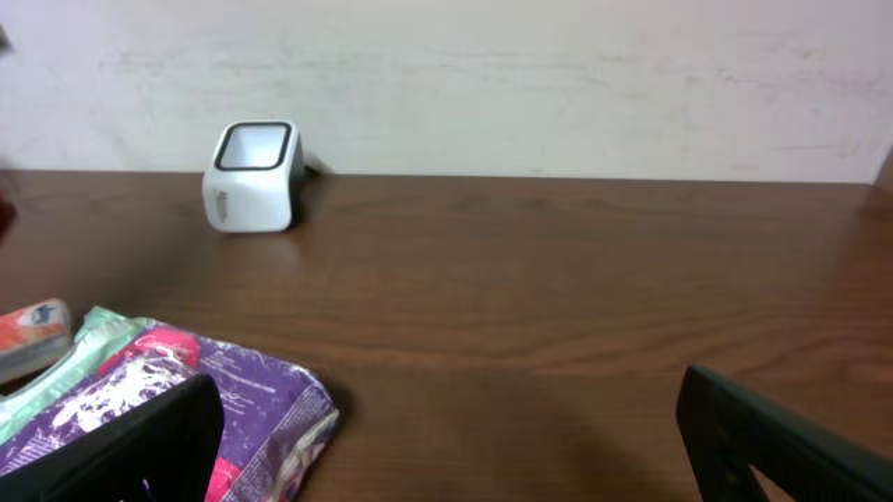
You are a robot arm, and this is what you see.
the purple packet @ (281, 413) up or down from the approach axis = Down.
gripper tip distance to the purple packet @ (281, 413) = 0.15 m.
